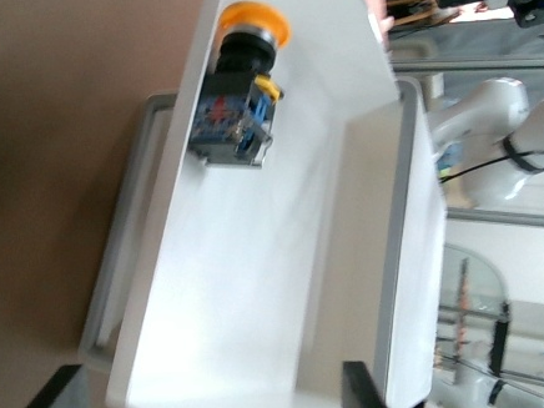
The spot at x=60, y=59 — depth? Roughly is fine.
41 cm.

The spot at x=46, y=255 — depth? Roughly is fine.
42 cm.

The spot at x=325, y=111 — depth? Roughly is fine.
42 cm.

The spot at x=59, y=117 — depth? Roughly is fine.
42 cm.

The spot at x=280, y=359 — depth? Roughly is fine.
37 cm.

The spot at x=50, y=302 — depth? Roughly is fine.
42 cm.

